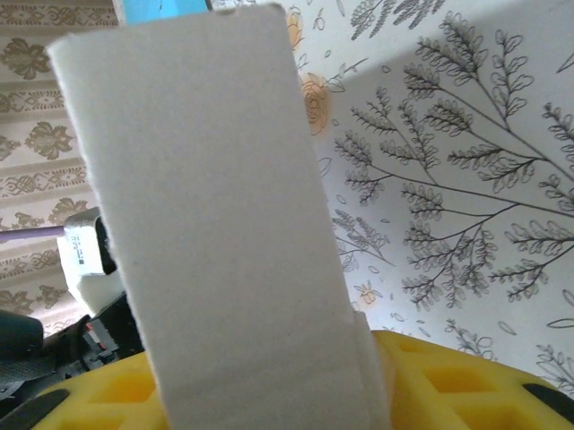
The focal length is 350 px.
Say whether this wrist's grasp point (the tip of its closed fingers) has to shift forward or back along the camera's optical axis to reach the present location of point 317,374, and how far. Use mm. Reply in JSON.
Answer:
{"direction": "back", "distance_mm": 33}

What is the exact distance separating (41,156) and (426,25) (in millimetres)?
720

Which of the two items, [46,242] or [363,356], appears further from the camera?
[46,242]

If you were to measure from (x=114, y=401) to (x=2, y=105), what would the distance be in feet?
2.432

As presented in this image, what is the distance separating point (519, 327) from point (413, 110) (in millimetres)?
79

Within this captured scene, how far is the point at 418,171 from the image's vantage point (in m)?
0.128

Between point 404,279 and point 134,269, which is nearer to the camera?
point 134,269

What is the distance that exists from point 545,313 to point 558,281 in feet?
0.037

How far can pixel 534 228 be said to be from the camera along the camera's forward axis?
0.098m

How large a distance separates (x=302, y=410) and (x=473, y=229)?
8.4 cm

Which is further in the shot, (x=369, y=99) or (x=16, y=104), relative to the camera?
(x=16, y=104)

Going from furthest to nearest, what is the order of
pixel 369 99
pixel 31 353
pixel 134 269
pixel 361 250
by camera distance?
pixel 31 353 > pixel 361 250 > pixel 369 99 > pixel 134 269

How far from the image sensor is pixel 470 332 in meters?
0.125

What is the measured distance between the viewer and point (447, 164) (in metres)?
0.117

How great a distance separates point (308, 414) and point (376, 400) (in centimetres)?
1.3

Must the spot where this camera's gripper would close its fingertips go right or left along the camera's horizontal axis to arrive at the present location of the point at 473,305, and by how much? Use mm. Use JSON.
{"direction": "right", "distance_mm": 63}

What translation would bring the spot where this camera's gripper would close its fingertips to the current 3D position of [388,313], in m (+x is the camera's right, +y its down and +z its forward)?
(0.045, 0.011, 0.069)

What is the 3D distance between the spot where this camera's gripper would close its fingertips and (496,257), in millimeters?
70

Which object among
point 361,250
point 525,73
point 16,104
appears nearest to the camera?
point 525,73

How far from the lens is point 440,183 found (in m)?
0.121

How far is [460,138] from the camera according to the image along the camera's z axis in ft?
0.362

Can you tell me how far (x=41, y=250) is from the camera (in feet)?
2.110

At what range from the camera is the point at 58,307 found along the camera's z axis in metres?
0.664

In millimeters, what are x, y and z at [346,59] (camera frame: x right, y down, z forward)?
(24, -65, 146)

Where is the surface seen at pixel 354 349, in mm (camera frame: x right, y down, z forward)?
(12, 24, 62)

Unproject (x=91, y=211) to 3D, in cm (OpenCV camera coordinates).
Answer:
(-13.5, -0.2, 23.8)

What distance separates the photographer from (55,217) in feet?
2.131
